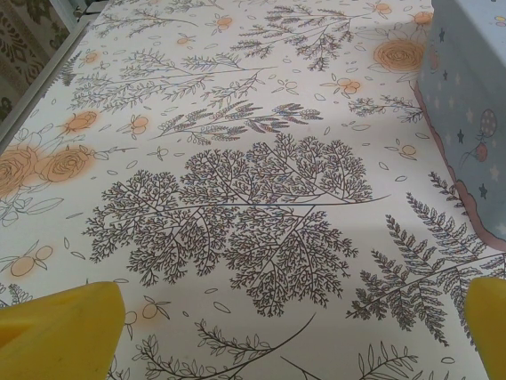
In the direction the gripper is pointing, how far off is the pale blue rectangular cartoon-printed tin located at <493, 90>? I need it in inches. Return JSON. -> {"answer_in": 2.6}
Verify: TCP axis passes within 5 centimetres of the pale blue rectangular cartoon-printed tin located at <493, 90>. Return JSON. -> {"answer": false}
